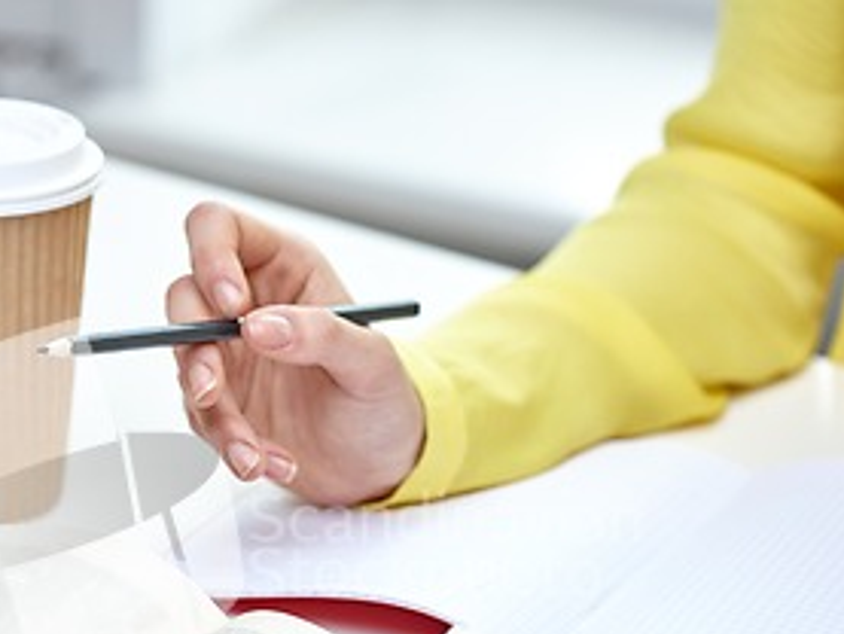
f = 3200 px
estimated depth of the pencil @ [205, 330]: 1164 millimeters
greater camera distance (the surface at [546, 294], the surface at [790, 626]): the surface at [546, 294]
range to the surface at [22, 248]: 1168 millimeters
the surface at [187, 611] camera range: 1107 millimeters
